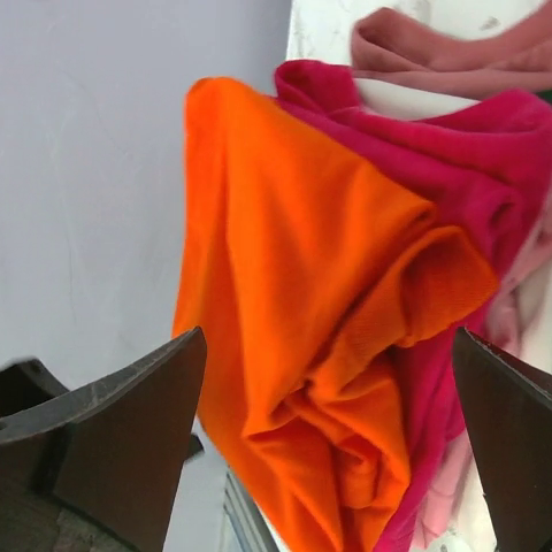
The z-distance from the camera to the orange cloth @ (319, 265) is 6.7 inches.
